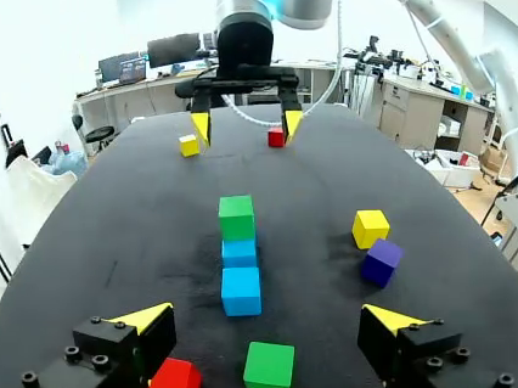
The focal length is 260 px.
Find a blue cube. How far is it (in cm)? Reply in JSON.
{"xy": [242, 299], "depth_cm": 19.4}
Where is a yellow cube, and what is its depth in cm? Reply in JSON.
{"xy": [371, 226], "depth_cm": 25.2}
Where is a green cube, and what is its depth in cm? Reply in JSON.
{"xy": [269, 360], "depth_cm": 14.9}
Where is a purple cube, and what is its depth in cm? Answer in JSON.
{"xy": [382, 258], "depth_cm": 21.8}
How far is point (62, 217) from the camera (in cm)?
32.0
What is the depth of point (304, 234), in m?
0.291
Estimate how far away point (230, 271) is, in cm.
21.0
